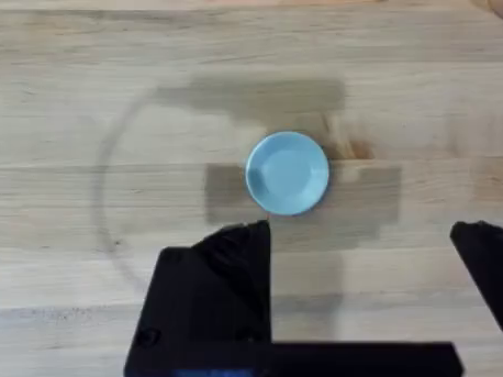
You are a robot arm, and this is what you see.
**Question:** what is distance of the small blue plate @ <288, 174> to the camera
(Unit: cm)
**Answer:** 38.7 cm

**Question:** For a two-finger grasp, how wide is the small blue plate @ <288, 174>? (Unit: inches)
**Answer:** 3.2 in

